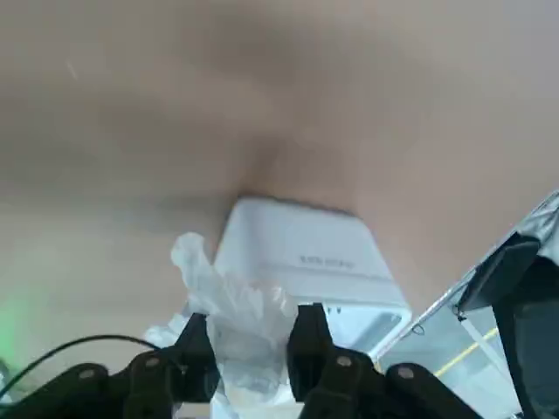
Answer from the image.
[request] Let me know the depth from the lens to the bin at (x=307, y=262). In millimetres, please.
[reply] 258 millimeters
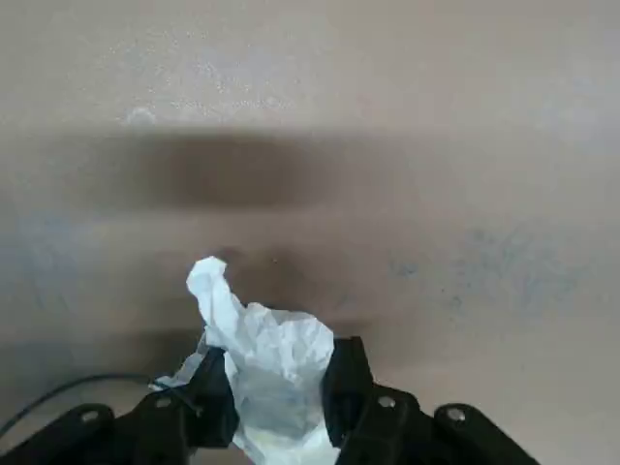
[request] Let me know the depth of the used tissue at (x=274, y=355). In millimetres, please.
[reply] 129 millimeters
